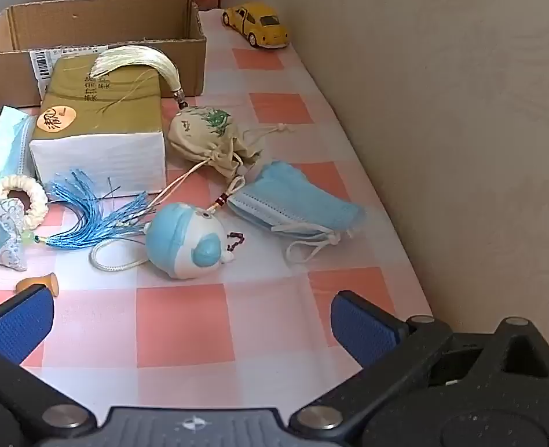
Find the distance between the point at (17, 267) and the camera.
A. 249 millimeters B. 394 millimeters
A.
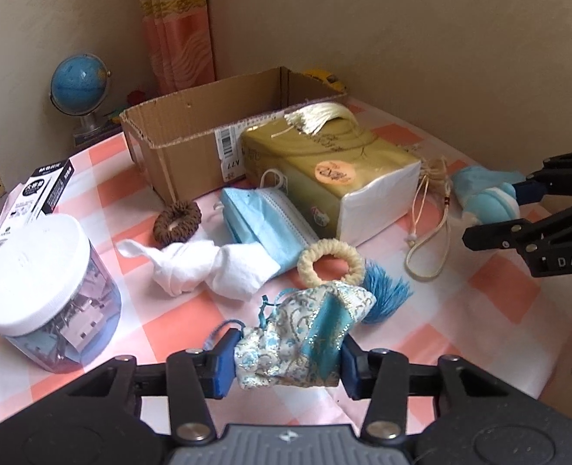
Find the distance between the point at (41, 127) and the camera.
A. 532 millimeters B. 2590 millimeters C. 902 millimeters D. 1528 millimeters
C.
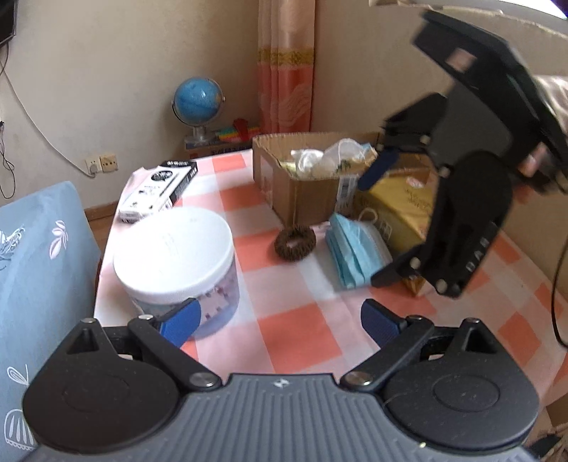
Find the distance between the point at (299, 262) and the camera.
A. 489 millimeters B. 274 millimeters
B.
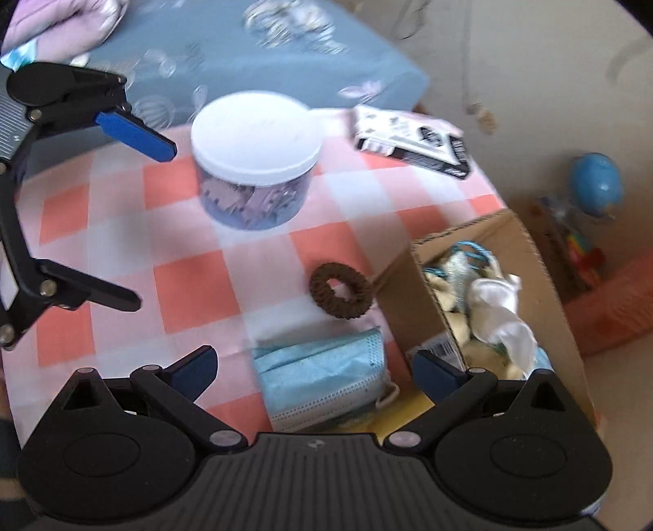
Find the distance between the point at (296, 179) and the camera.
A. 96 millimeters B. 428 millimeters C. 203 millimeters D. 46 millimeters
C.
